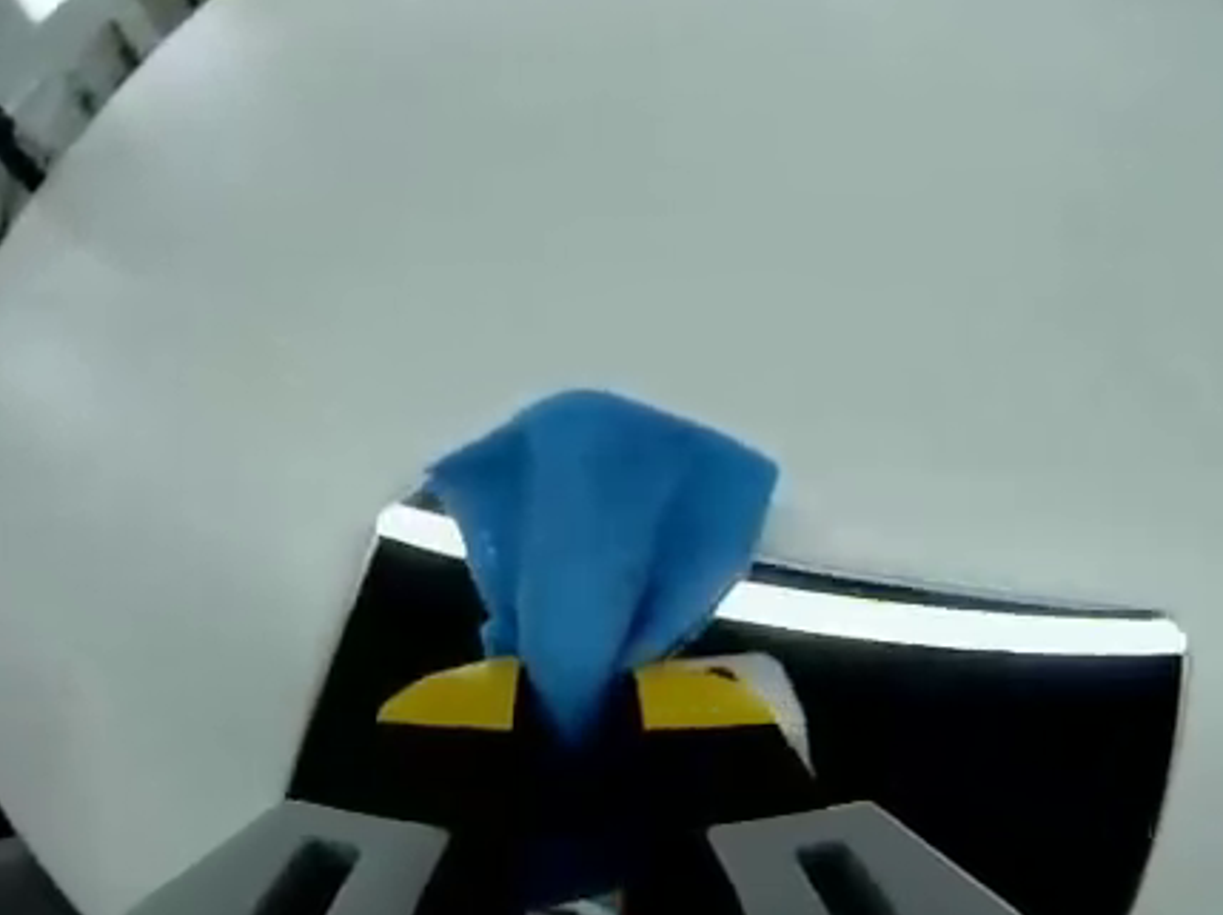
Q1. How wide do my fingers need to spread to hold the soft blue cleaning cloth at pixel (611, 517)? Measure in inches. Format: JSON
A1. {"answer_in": 2.3}

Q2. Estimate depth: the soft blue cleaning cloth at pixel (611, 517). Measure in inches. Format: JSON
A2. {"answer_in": 4.2}

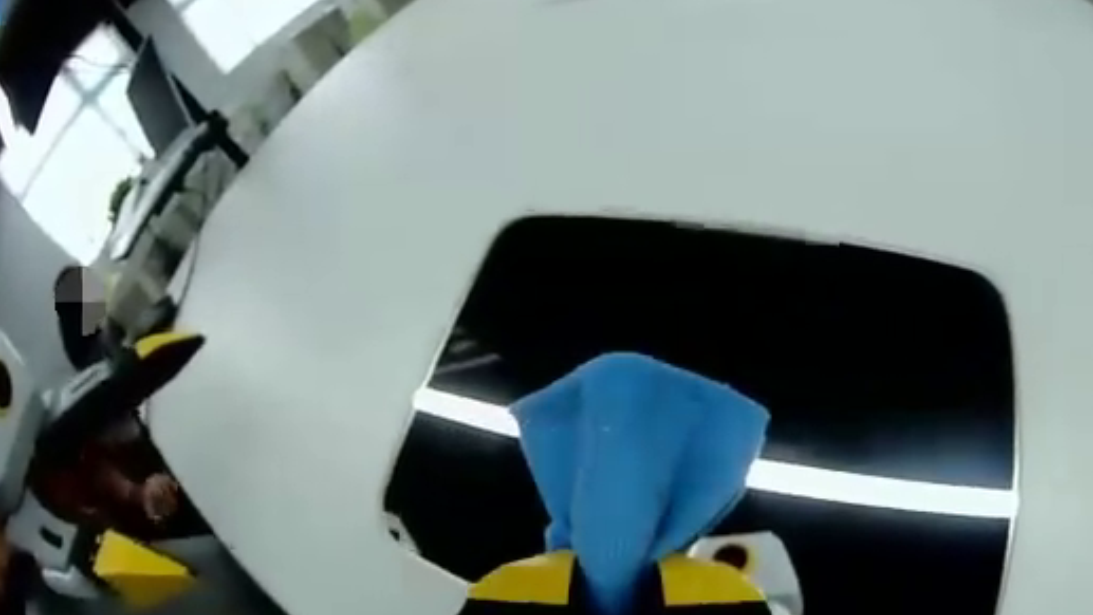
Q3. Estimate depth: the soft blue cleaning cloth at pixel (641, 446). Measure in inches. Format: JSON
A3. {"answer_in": 4.2}

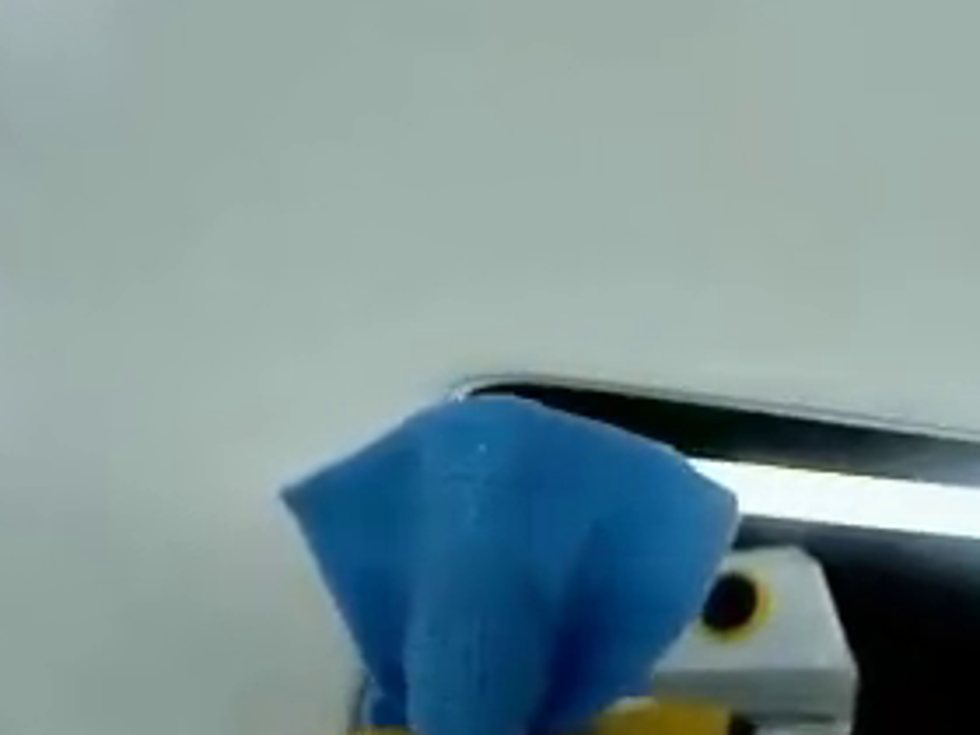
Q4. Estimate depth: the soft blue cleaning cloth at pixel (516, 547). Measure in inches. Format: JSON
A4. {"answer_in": 4.1}

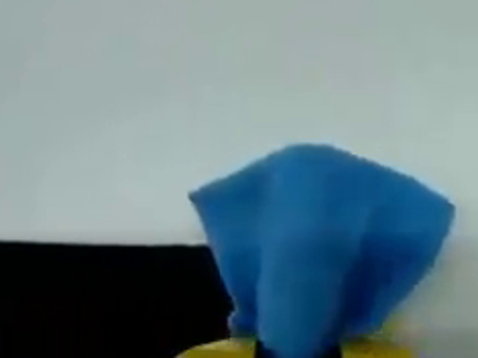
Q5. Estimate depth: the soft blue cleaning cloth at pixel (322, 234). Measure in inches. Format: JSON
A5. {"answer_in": 4.0}

